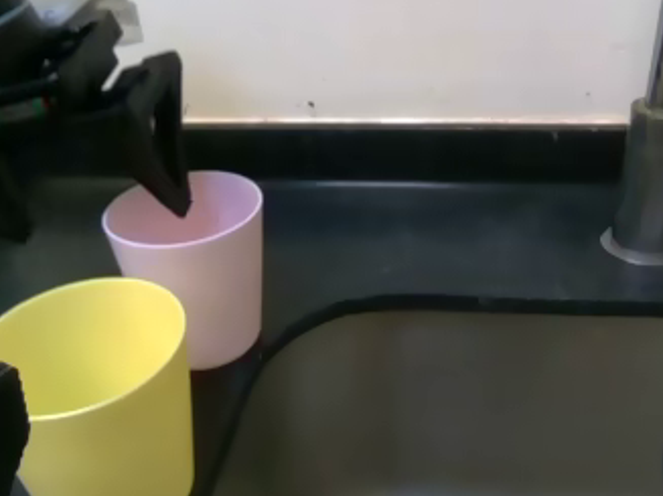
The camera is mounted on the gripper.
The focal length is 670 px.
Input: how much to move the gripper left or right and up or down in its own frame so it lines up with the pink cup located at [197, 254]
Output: Left by 7.0 cm, then down by 9.2 cm
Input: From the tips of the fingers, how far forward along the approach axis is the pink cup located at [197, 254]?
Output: Approximately 17.5 cm
